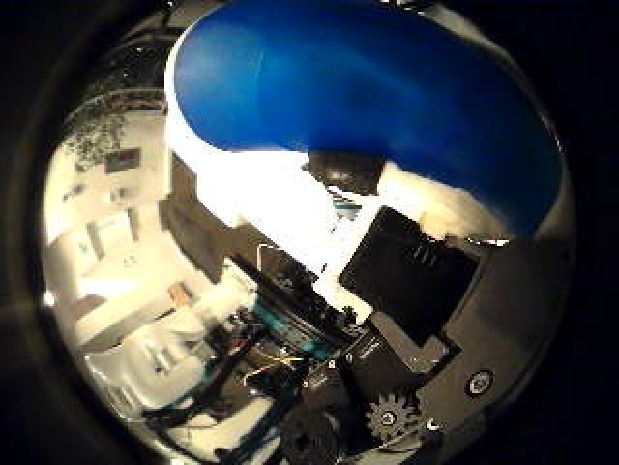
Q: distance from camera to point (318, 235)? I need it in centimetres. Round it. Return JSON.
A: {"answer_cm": 33}
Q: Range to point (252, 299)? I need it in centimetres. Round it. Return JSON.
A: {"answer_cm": 39}
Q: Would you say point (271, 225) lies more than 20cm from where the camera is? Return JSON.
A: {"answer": true}
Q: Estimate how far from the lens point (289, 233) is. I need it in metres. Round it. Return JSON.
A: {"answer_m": 0.36}
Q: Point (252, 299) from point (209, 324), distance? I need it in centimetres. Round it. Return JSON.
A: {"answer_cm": 14}
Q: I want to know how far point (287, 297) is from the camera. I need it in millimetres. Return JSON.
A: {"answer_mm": 388}
